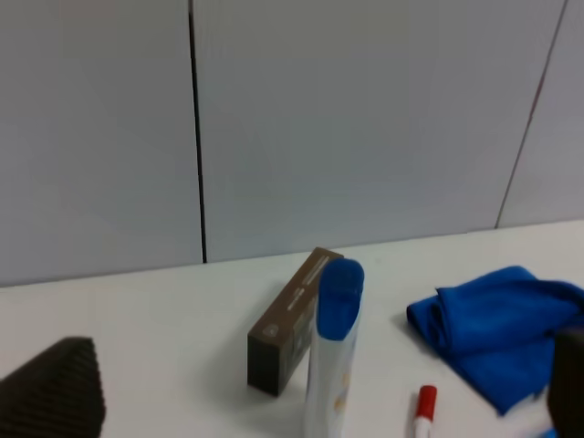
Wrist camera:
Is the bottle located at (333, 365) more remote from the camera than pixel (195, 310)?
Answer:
no
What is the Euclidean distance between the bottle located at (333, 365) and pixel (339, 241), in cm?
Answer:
30.9cm
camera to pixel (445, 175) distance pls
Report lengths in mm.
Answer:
701mm
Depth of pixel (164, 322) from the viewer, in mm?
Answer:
584mm
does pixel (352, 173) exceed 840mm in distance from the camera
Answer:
no
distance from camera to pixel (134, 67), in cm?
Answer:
51.9cm
